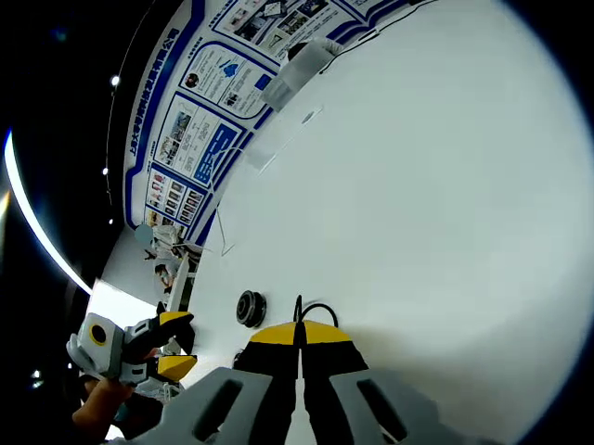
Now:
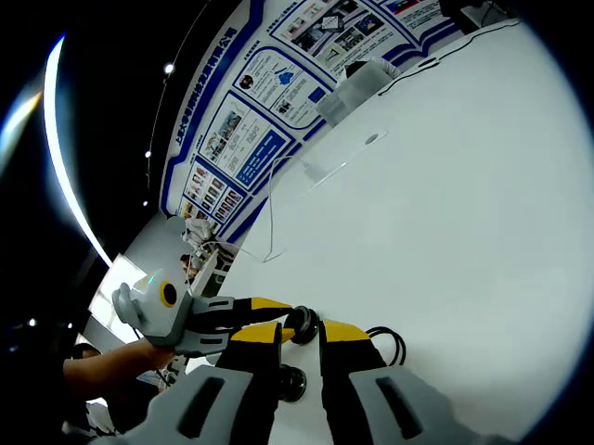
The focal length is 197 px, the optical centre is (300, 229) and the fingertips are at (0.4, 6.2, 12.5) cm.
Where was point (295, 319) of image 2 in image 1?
[242, 305]
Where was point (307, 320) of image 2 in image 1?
[252, 304]
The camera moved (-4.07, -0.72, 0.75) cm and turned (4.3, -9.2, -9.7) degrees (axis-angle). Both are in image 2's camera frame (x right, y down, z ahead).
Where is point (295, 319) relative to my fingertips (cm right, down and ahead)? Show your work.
Same point in image 1: (242, 305)
Lens distortion: too large to triangulate
Depth by eye ~ 20.0 cm
Right of the camera ~ -0.6 cm
Down from the camera ~ 9.9 cm
Offset = (right, down, depth) - fingertips = (-0.6, 9.9, 20.0) - (0.4, 6.2, 12.5) = (-1.0, 3.7, 7.5) cm
Between the fingers? no
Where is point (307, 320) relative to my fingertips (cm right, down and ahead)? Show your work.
Same point in image 1: (252, 304)
Lens distortion: too large to triangulate
Depth by eye ~ 19.0 cm
Right of the camera ~ 0.7 cm
Down from the camera ~ 9.5 cm
Offset = (right, down, depth) - fingertips = (0.7, 9.5, 19.0) - (0.4, 6.2, 12.5) = (0.3, 3.3, 6.5) cm
Between the fingers? no
